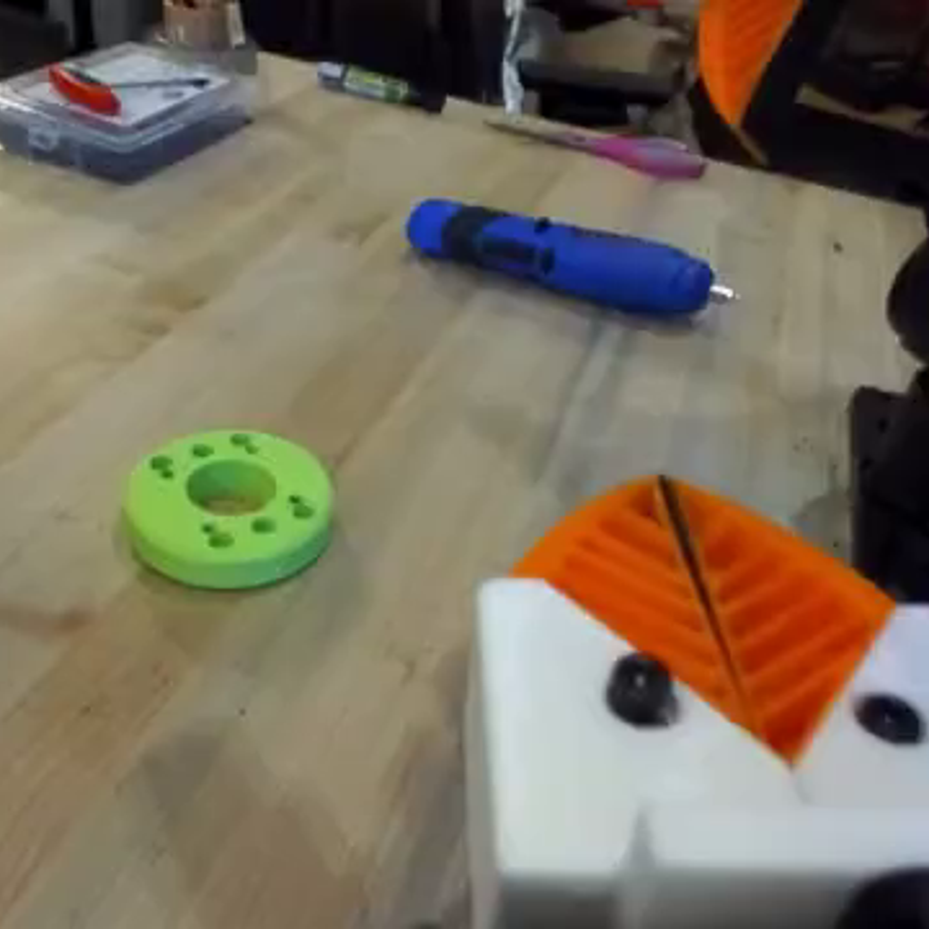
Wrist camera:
* **the blue screwdriver at (558, 259) size along longest axis (centimetres):** 22.7
* **the blue screwdriver at (558, 259) grasp width (centimetres):** 4.6
* **camera-to-blue screwdriver at (558, 259) distance (centimetres):** 61.2
